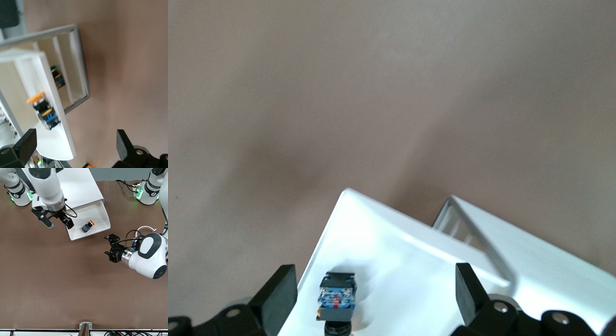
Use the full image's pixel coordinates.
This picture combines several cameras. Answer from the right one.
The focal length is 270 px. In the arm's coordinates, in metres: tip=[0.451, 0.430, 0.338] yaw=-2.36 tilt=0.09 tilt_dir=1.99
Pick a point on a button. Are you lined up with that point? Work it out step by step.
Button: at (336, 297)
Spot straight below the gripper: (383, 215)
Error right in the image ≈ -0.050 m
Error up in the image ≈ -0.090 m
Image right, in the arm's axes = (cos(yaw), sin(yaw)) = (cos(-2.36), sin(-2.36)) = (-0.710, -0.704)
Image up, in the arm's axes = (-sin(yaw), cos(yaw)) = (0.704, -0.710)
Move = error right · image right + error up · image up = -0.050 · (-0.710, -0.704) + (-0.090) · (0.704, -0.710) = (-0.028, 0.099) m
Target = tip + move = (0.451, 0.430) + (-0.028, 0.099) = (0.423, 0.529) m
Distance to move = √((-0.028)² + 0.099²) = 0.103 m
Lined up (within 0.02 m)? 0.103 ≥ 0.02, so no
